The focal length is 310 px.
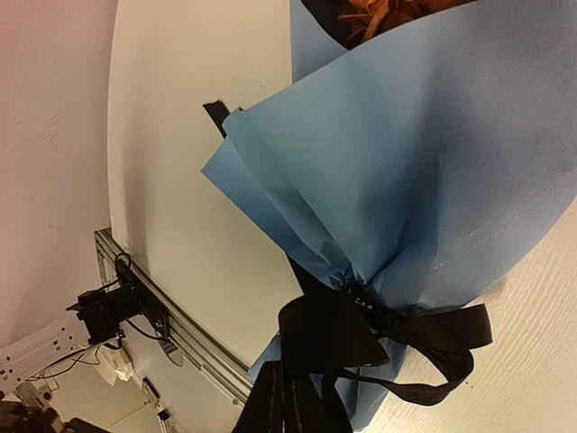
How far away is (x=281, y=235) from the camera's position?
22.9 cm

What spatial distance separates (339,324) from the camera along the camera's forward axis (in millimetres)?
100

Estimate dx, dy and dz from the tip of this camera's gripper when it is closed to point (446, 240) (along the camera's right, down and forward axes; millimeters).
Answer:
(72, -41, 33)

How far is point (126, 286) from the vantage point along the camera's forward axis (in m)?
0.538

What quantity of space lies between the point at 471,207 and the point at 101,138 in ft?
2.079

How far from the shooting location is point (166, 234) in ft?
1.482

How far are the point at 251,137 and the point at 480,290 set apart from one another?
147mm

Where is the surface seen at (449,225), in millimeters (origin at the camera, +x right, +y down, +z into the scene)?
(75, 4, 125)

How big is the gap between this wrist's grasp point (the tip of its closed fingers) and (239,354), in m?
0.351

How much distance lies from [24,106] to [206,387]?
0.602 metres

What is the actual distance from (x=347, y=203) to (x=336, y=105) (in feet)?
0.166

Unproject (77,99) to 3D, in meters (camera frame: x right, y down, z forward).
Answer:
(-0.384, -0.221, 0.470)

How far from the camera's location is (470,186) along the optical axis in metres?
0.114

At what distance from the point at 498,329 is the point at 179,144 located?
15.44 inches

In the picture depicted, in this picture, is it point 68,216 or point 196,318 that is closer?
point 196,318

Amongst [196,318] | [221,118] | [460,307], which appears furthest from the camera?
[196,318]

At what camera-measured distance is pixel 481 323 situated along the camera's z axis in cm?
15.7

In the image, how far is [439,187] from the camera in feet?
0.412

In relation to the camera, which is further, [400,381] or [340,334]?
[400,381]

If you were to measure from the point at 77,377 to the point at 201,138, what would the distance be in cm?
118.4

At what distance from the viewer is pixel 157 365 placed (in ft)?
2.104

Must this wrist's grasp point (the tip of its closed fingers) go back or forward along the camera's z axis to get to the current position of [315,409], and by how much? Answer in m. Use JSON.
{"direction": "back", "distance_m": 0.029}

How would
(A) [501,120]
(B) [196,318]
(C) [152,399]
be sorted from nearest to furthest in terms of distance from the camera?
(A) [501,120], (B) [196,318], (C) [152,399]

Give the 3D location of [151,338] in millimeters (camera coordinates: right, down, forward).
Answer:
(-287, 267, 606)

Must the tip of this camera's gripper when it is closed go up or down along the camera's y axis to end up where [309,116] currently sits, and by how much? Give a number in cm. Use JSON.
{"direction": "up", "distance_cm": 8.9}

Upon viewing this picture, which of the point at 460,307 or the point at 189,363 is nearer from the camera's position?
the point at 460,307

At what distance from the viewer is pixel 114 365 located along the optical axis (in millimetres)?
751
